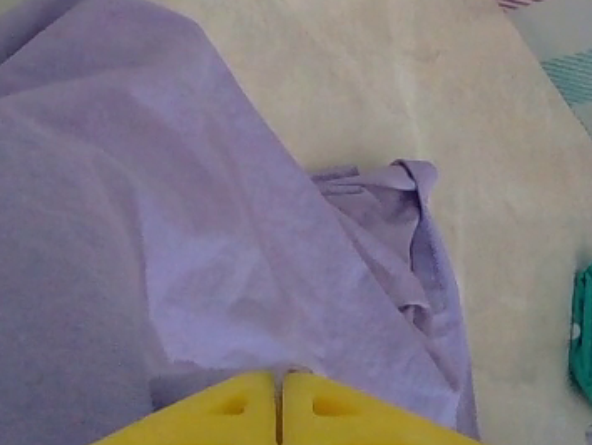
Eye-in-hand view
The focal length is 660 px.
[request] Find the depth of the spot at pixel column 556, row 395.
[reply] Looks like 663 millimetres.
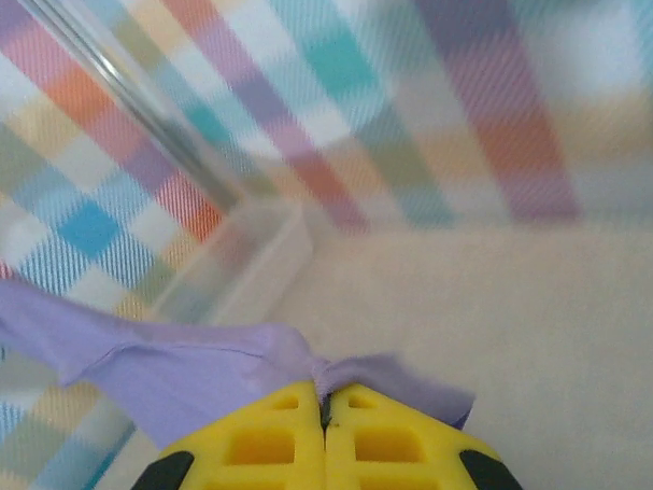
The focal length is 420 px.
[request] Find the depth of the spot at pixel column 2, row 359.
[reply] Looks like 682 millimetres.
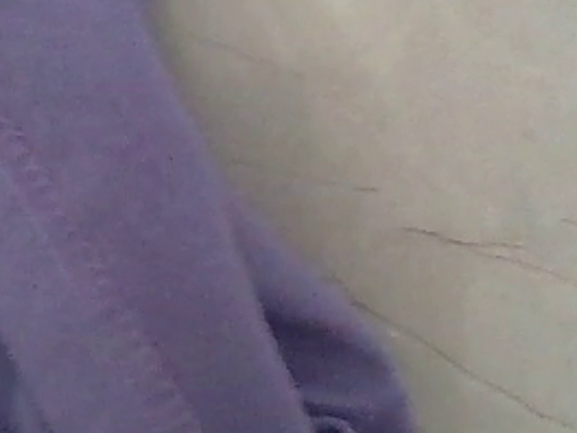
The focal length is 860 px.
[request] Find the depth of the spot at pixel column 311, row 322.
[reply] Looks like 141 millimetres.
